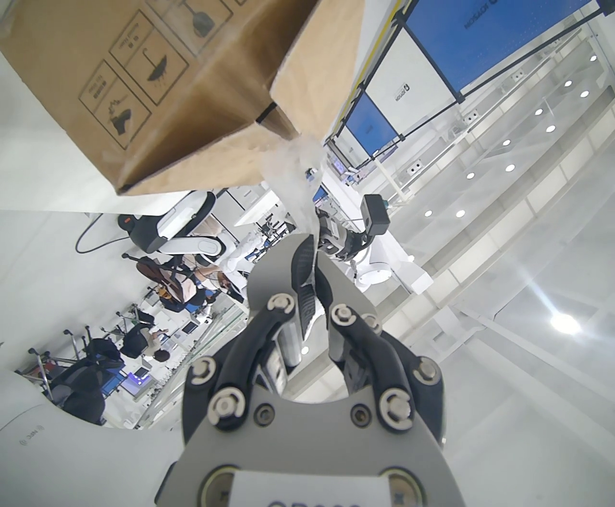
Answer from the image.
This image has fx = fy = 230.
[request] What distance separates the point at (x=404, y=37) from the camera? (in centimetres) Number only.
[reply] 239.0
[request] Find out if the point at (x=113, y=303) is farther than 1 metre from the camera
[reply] Yes
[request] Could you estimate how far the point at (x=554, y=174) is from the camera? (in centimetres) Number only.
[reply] 504.5
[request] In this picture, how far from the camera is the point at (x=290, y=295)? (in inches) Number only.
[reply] 3.9
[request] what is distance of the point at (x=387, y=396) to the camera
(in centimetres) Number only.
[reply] 6.2
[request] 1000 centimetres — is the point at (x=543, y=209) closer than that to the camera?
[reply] Yes
